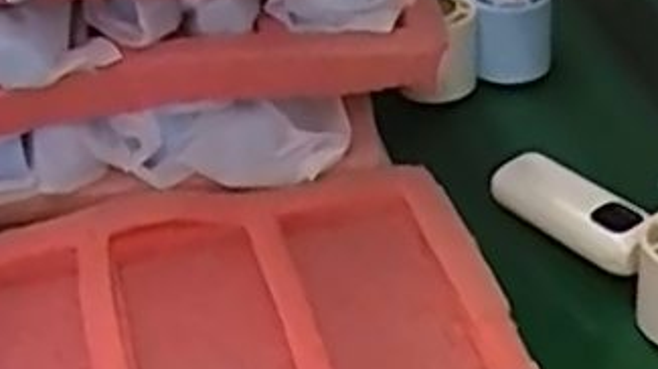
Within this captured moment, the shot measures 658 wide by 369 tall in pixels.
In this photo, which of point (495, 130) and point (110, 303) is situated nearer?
point (110, 303)

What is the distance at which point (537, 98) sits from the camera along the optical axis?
0.752 metres

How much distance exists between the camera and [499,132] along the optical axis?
2.386 feet

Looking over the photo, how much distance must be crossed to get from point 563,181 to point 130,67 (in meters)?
0.247

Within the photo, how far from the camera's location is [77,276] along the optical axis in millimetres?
594

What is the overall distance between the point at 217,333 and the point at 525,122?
26.2 cm

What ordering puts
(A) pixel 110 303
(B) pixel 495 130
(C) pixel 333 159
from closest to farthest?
1. (A) pixel 110 303
2. (C) pixel 333 159
3. (B) pixel 495 130

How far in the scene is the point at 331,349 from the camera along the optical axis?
1.869 feet

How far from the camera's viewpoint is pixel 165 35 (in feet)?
2.021

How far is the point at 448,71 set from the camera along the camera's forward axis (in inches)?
29.15

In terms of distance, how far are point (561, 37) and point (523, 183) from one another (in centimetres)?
14.4

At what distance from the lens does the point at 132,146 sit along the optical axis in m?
0.629

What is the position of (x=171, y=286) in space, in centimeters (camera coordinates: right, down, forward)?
(-8.4, 5.4, 61.0)

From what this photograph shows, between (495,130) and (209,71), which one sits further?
(495,130)

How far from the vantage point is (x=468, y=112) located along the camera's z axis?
2.469ft

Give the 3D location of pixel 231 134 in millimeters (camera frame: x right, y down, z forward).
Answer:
(-53, -27, 630)

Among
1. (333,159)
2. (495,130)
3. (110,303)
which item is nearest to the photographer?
(110,303)

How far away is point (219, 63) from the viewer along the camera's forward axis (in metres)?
0.598

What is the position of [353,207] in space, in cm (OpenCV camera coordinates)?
(1.3, 1.3, 63.5)

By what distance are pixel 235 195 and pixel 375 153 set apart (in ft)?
0.290

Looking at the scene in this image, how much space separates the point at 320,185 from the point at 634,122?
0.234 metres

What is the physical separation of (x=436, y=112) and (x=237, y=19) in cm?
17.2
